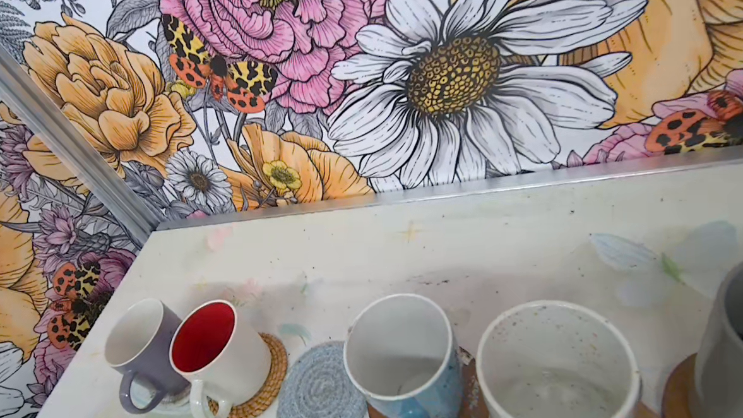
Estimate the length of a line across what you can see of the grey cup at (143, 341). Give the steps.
Physical size ≈ 11.5 cm
Edge pixels: (131, 306), (163, 398)
Apparent size = √((163 - 131)² + (398 - 306)²) = 97 px
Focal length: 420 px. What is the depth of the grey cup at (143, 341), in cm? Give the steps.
Distance = focal length × physical size / apparent size = 420 × 11.5 / 97 = 49.8 cm
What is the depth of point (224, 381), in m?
0.44
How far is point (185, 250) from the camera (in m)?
0.74
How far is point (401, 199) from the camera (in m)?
0.58
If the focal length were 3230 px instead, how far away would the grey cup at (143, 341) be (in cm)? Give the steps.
Distance = focal length × physical size / apparent size = 3230 × 11.5 / 97 = 382.9 cm
